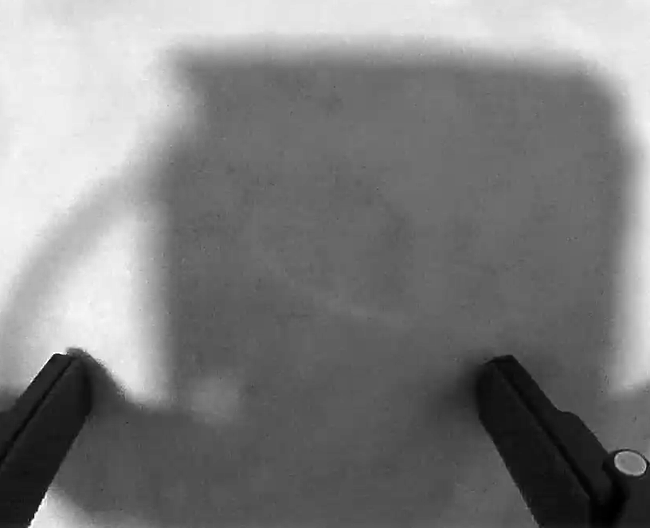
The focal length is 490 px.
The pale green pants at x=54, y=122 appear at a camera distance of 10.5 cm.
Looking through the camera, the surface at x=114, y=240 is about 10.6 cm away.
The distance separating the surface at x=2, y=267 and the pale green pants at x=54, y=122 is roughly 4.1 cm.
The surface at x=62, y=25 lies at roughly 10.5 cm from the camera.
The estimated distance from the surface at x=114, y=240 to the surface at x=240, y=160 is 3.6 cm.
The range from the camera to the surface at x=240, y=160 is 10.8 cm.
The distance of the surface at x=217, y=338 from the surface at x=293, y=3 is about 8.5 cm.
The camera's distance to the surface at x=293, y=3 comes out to 10.8 cm.
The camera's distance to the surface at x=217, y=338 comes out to 10.9 cm.
